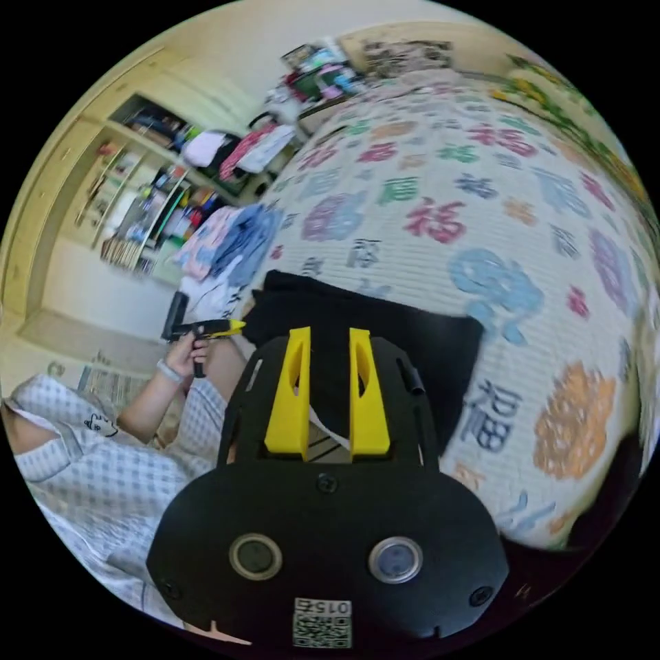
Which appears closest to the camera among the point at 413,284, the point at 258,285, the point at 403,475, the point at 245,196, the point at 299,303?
the point at 403,475

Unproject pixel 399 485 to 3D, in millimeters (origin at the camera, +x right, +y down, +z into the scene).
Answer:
(19, 43, 43)

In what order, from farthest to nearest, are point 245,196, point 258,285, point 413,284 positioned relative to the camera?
point 245,196
point 258,285
point 413,284

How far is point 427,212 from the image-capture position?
0.252 m

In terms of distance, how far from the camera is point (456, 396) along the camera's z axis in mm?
183

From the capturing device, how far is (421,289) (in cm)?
23.5

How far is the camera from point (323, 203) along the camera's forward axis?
0.396 metres

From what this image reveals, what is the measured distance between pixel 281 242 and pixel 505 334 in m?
0.480

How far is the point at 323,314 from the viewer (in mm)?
289

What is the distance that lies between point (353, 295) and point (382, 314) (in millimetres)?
56

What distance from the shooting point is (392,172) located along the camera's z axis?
311 millimetres

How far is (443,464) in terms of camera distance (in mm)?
169

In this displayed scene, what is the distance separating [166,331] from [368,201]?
0.475 m

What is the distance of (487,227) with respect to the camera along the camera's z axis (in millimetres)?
196

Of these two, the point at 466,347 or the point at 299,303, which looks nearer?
the point at 466,347

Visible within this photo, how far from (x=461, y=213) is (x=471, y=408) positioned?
0.273m

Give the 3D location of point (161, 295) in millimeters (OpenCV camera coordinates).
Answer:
(-1971, -443, 1700)

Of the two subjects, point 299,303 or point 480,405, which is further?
point 299,303

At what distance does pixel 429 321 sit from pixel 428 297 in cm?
3.5

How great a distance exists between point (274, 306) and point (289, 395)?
292 millimetres

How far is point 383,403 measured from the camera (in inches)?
2.87

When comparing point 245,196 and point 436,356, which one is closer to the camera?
point 436,356

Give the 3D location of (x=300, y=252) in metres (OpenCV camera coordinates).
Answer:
(-0.067, -0.172, 0.389)
